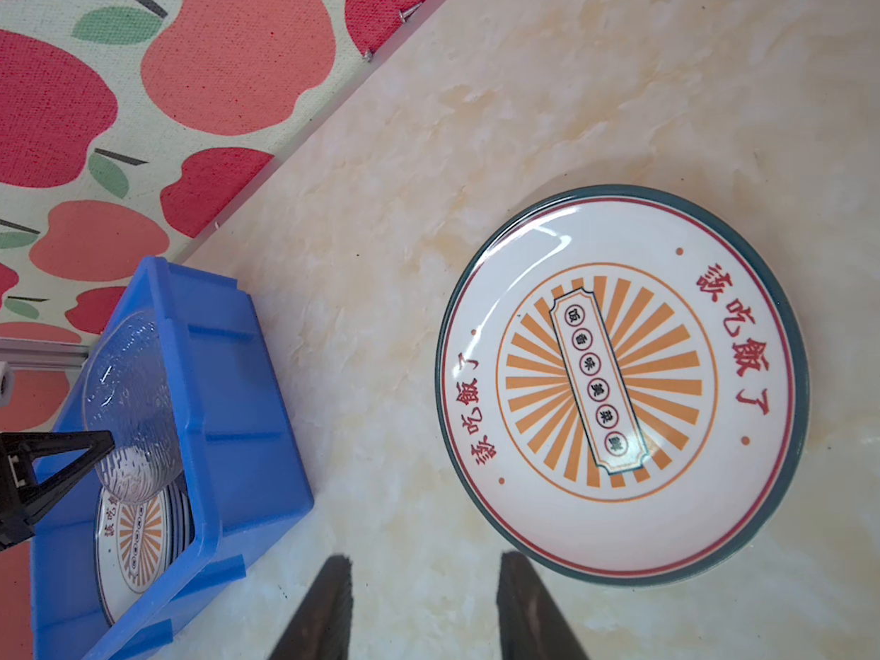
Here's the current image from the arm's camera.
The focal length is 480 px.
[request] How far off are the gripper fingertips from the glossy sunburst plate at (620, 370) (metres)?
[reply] 0.175
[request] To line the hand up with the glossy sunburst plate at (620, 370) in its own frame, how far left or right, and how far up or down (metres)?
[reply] right: 0.101, down: 0.044
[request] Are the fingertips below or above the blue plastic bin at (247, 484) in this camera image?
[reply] Below
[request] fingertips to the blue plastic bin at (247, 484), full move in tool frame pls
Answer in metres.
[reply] left: 0.123, down: 0.173, forward: 0.192
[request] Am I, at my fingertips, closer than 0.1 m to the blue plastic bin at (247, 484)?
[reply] No
